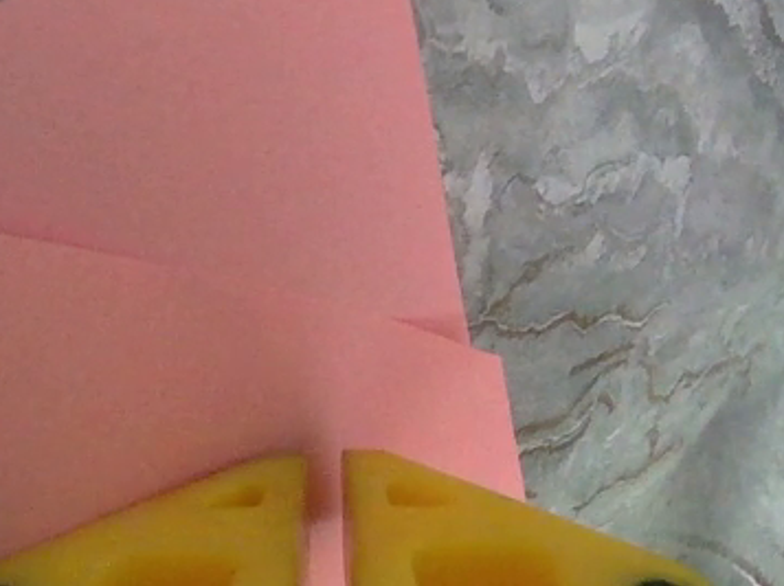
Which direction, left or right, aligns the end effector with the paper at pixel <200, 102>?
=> left
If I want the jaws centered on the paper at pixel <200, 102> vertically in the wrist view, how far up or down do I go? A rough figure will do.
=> up 5cm
